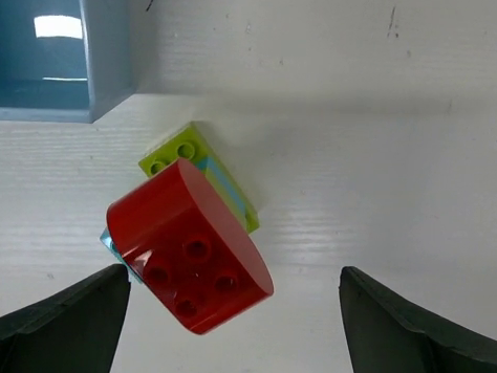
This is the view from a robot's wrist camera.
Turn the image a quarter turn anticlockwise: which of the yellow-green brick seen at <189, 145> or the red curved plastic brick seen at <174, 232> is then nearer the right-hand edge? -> The red curved plastic brick
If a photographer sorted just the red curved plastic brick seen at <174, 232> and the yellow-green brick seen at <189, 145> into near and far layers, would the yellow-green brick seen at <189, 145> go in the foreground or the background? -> The background
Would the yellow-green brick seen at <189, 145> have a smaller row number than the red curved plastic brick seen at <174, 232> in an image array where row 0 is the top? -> Yes
